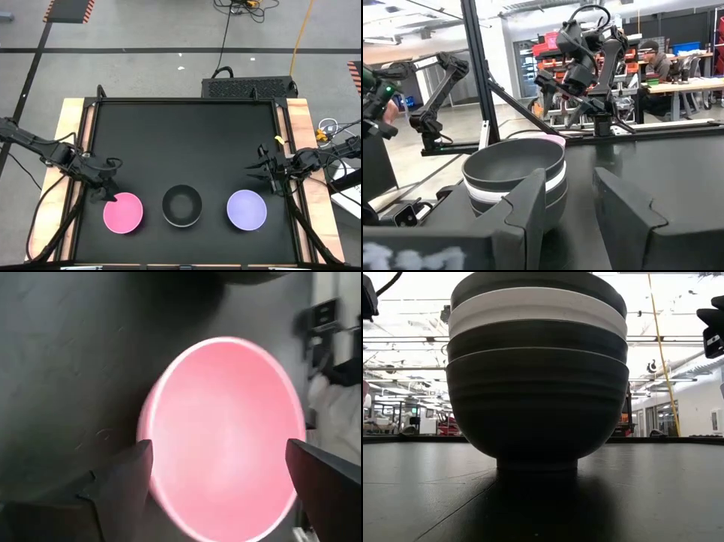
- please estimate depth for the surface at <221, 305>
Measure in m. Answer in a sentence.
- The estimated depth of the surface at <221, 305> from the camera is 0.280 m.
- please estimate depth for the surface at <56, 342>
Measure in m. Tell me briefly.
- The depth at the surface at <56, 342> is 0.185 m.
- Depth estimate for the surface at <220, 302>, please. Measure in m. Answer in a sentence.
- The range from the camera to the surface at <220, 302> is 0.280 m.
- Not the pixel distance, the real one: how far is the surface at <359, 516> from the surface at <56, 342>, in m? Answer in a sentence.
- In the real scene, the surface at <359, 516> and the surface at <56, 342> are separated by 0.201 m, point to point.
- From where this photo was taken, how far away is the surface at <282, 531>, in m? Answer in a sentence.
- Judging by eye, the surface at <282, 531> is 0.291 m from the camera.
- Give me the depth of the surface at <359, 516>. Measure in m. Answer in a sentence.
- The estimated depth of the surface at <359, 516> from the camera is 0.062 m.
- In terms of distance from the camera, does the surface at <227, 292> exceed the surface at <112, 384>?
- yes
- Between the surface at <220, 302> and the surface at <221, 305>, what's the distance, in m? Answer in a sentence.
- The segment joining the surface at <220, 302> and the surface at <221, 305> has a length of 0.004 m.
